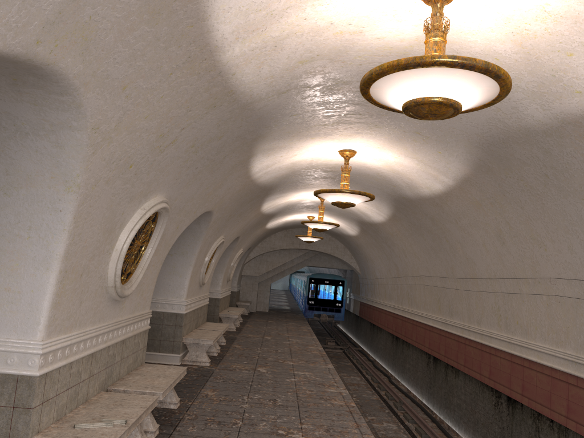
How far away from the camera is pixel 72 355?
451 cm

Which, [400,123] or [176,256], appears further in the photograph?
[176,256]

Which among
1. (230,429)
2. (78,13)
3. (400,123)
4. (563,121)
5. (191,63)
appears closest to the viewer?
(78,13)

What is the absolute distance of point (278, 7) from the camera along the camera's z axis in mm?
3522

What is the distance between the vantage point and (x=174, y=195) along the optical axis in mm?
6067

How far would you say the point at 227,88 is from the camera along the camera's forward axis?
4463 millimetres

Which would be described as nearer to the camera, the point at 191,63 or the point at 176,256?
the point at 191,63

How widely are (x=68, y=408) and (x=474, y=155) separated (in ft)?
17.9

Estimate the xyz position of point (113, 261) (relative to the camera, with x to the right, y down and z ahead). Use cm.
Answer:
(-178, 42, 504)

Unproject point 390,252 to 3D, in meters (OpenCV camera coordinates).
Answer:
(2.97, 1.01, 15.29)

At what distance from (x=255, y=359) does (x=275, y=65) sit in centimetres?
793

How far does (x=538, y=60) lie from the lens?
4176 mm

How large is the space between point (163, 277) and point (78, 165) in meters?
6.60

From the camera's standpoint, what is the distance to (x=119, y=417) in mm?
4526

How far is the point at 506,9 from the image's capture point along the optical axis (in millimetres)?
3702

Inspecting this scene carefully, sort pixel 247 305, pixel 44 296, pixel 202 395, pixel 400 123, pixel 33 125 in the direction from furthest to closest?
pixel 247 305 → pixel 202 395 → pixel 400 123 → pixel 44 296 → pixel 33 125

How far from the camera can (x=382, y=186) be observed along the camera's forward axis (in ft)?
34.0

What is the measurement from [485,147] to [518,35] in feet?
7.77

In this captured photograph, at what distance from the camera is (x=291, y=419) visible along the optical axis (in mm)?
6725

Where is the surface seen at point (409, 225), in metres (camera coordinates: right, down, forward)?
(2.72, 0.15, 11.69)

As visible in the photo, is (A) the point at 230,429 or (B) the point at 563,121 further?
(A) the point at 230,429

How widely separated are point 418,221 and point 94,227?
26.1ft

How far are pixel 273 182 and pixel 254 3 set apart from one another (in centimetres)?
672
